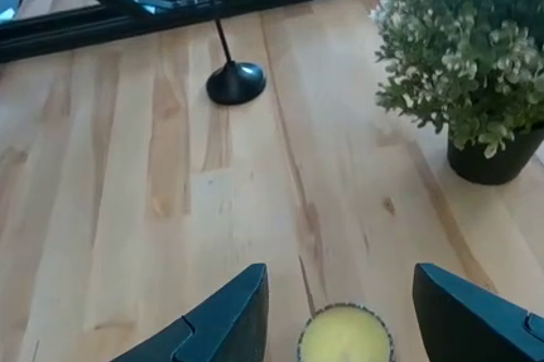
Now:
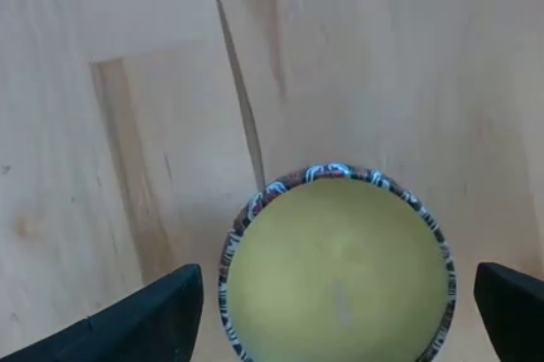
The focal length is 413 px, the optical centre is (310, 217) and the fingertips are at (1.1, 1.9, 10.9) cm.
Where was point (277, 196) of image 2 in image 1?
[320, 312]
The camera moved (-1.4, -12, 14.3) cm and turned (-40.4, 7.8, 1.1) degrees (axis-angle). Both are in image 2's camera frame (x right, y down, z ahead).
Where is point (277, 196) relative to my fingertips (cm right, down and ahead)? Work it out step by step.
Match in image 1: (320, 312)
Lens distortion: small
With the camera's turn undone = (320, 312) rotated by (40.4, -7.8, -1.1) degrees = (258, 2)
Disparity in y = 2 - 196 = -194 px
Pixels from centre = 2 - 217 = -215 px
Depth = (focal length × move down - pixels from centre × move ahead) / disparity = (413 × (-12) - (-215) × 14.3) / (-194) = (-4956 - (-3074.5)) / (-194) = -1881.5 / (-194) = 9.7 cm
Right of the camera = (x - centre x) × depth / focal length = (277 - 310) × 9.7 / 413 = -0.8 cm
Down from the camera = (y - centre y) × depth / focal length = (196 - 217) × 9.7 / 413 = -0.5 cm
From the fingertips = (right, down, depth) - fingertips = (-0.8, -0.5, 9.7) - (1.1, 1.9, 10.9) = (-1.9, -2.4, -1.2) cm
Between the fingers? no
